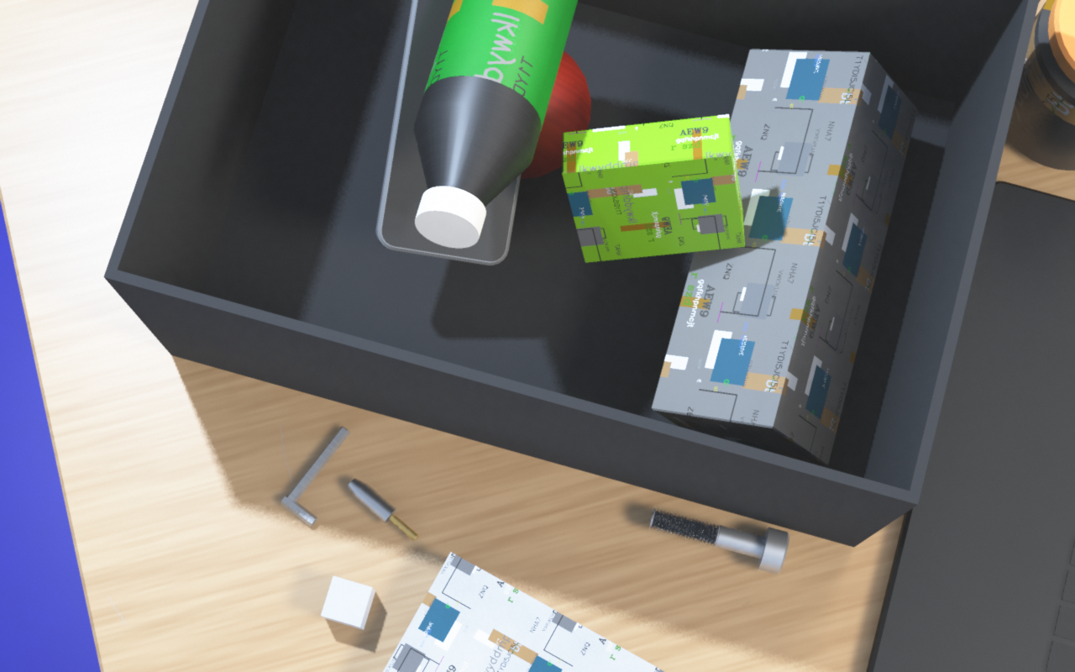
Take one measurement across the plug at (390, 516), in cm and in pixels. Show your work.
Real size ≈ 4.5 cm
Edges: (351, 482), (416, 538)
Size in the image = sqrt((416 - 351)^2 + (538 - 482)^2) = 86 px
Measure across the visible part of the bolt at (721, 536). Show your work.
Real size ≈ 7.2 cm
Edges: (651, 518), (785, 554)
Size in the image = sqrt((785 - 651)^2 + (554 - 518)^2) = 139 px
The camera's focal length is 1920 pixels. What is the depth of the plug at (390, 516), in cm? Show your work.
Depth = focal length * real size / size in the image = 1920 * 4.5 / 86 = 100.5 cm
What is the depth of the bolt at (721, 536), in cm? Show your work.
Depth = focal length * real size / size in the image = 1920 * 7.2 / 139 = 99.5 cm
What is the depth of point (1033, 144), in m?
1.040
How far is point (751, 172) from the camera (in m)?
0.986
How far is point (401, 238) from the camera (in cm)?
96.8
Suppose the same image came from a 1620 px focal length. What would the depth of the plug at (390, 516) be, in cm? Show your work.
Depth = focal length * real size / size in the image = 1620 * 4.5 / 86 = 84.8 cm
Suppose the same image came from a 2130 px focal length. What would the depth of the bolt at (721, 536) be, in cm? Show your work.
Depth = focal length * real size / size in the image = 2130 * 7.2 / 139 = 110.3 cm
